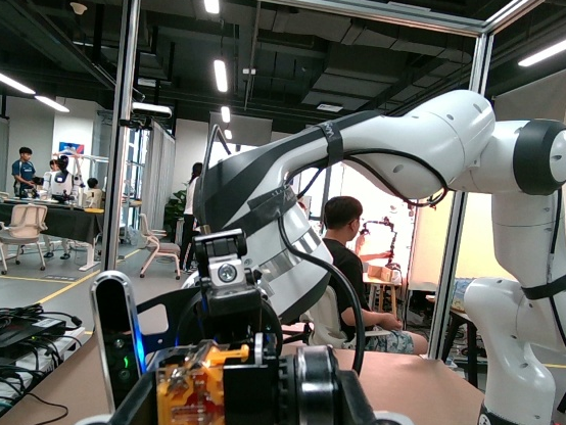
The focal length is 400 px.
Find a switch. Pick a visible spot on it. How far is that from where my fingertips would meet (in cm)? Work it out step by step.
Where the fingertips would meet: pixel (251, 387), depth ≈ 16.4 cm
Switch: pixel (189, 400), depth ≈ 13.7 cm
Ahead = object depth - fingertip depth = 13.7 - 16.4 = -2.7 cm
Right of the fingertips ≈ -2.0 cm
Down from the fingertips ≈ -0.5 cm
Distance = √(ahead² + right² + down²) = √((-2.7)² + (-2.0)² + (-0.5)²) = 3.4 cm
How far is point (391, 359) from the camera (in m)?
1.42
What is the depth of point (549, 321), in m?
0.67
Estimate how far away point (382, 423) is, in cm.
11.3
